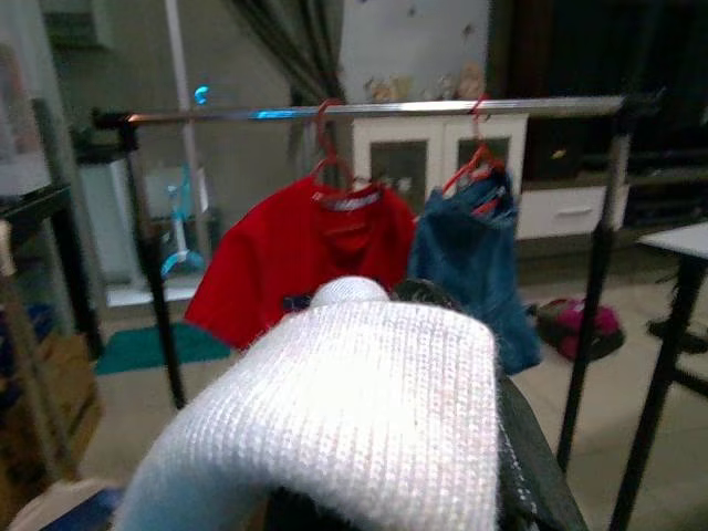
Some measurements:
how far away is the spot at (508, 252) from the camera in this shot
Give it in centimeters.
67.4 cm.
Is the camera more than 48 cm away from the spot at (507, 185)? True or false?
True.
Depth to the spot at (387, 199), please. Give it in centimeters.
66.9 cm.
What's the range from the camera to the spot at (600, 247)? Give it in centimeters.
64.5 cm.
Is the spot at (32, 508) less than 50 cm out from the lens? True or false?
False.
